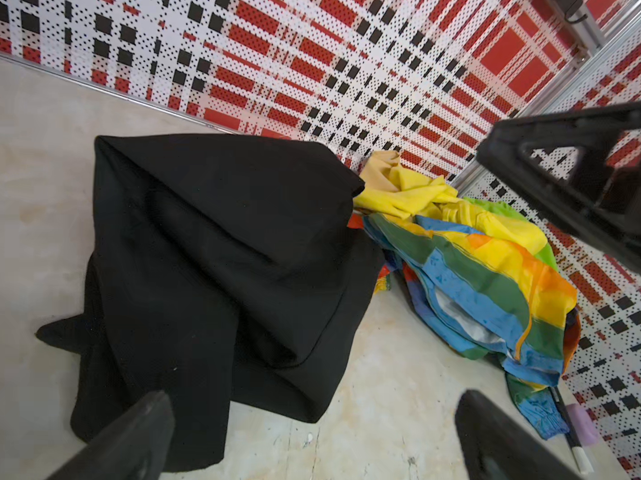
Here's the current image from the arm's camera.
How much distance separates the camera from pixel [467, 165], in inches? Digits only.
34

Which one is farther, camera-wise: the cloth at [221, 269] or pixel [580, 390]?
pixel [580, 390]

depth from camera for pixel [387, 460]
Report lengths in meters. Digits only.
0.32

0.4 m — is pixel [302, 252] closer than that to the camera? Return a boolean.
true

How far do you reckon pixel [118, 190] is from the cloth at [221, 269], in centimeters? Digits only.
9

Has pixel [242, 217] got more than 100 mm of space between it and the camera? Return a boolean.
true

